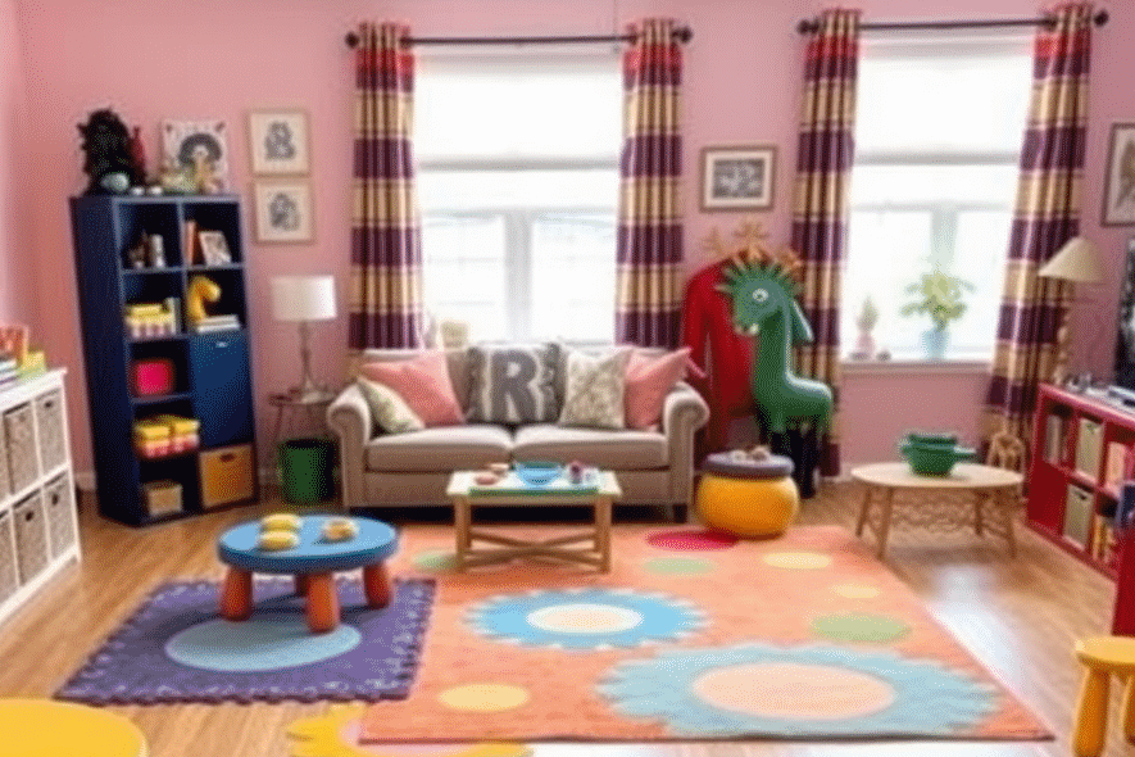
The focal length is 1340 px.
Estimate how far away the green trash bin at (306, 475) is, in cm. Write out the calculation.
Endpoints: (306, 437), (306, 506)
Actual size: about 35.6 cm
Size in the image = 506 - 437 = 69 px
Distance from the camera = focal length * actual size / size in the image = 1340 * 35.6 / 69 = 691.4 cm
